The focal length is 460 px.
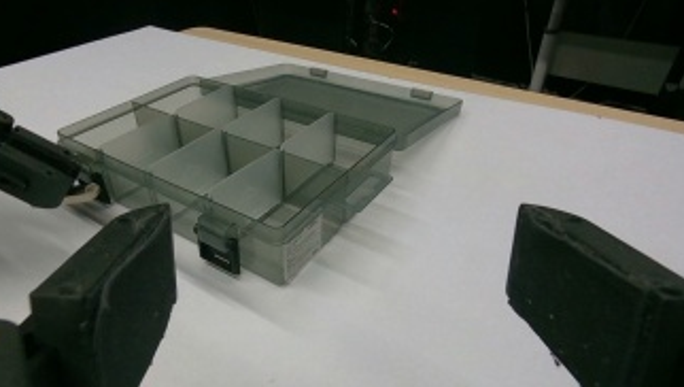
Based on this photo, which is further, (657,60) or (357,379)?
(657,60)

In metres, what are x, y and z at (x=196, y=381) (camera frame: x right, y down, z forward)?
(-0.064, 0.082, 0.195)

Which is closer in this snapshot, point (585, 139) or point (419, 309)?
point (419, 309)

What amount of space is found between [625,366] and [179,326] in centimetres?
19.6

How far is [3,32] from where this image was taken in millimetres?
985

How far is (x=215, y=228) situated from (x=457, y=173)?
7.39 inches

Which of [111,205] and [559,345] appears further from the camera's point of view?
[111,205]

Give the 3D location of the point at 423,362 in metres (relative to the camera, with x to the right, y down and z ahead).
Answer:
(0.036, 0.076, 0.209)

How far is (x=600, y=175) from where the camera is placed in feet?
1.13

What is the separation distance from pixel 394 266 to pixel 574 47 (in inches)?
58.62

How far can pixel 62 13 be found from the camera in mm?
1098

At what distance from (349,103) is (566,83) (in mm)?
1458

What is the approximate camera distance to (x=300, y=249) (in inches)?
9.51

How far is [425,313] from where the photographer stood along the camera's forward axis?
0.23 m

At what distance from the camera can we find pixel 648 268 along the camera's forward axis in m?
0.07

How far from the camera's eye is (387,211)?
302 mm

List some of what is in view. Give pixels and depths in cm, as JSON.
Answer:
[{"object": "box", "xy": [245, 173], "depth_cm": 26.2}]

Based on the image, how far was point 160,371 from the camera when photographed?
7.79 inches
